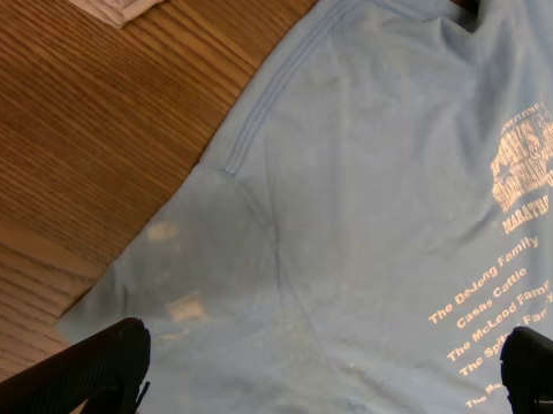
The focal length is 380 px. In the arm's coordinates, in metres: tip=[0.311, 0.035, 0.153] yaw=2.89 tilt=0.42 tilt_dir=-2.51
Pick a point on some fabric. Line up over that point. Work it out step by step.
Fabric: pixel (433, 199)
Going straight down, the gripper lands at: (262, 227)
Gap right in the picture ≈ 0.124 m
Gap up in the picture ≈ 0.016 m
Picture right, in the arm's axes = (cos(yaw), sin(yaw)) = (cos(2.89), sin(2.89)) = (-0.969, 0.249)
Picture up, in the arm's axes = (-sin(yaw), cos(yaw)) = (-0.249, -0.969)
Move = gap right · picture right + gap up · picture up = 0.124 · (-0.969, 0.249) + 0.016 · (-0.249, -0.969) = (-0.124, 0.015) m
Target = tip + move = (0.311, 0.035) + (-0.124, 0.015) = (0.187, 0.050) m
Distance to move = √((-0.124)² + 0.015²) = 0.125 m
Lined up before moving (within 0.02 m)? 0.125 ≥ 0.02, so no
